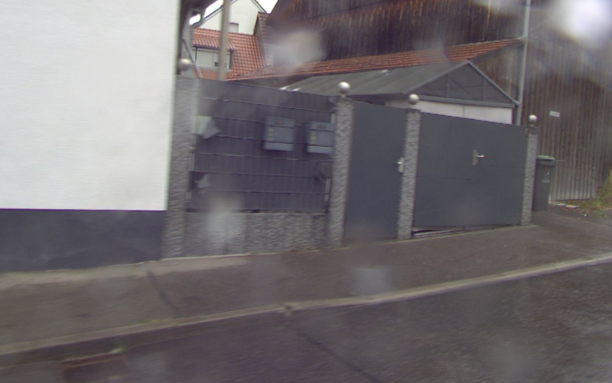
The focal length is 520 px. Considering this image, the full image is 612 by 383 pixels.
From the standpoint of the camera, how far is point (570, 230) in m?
9.01

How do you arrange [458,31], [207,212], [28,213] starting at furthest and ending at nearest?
[458,31], [207,212], [28,213]

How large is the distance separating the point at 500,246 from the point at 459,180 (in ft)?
4.13

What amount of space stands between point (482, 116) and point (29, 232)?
22.9 ft

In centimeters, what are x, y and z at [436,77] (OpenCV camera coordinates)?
(200, -169, 809)

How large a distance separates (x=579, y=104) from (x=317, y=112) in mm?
9760

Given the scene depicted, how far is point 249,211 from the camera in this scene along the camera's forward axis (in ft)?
20.4

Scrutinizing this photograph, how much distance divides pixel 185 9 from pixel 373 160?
3234 millimetres

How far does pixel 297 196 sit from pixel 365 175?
3.55 ft

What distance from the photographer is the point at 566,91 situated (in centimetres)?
1303

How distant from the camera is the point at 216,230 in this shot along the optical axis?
5.94 m

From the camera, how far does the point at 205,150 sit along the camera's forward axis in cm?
581

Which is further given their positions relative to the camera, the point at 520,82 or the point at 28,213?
the point at 520,82

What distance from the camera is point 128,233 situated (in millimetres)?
5317

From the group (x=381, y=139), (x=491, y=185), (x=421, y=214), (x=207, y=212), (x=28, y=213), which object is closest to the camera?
(x=28, y=213)

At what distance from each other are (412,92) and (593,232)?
12.7 ft

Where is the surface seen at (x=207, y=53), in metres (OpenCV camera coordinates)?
(-6.14, -8.23, 31.73)

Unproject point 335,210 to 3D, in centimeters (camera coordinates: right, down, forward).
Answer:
(38, 23, 686)

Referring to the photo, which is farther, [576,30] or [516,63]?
[576,30]

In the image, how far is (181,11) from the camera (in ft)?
17.1

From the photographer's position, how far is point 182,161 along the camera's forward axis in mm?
5620

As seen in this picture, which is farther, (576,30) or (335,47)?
(335,47)

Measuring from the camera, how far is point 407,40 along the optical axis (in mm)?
13567
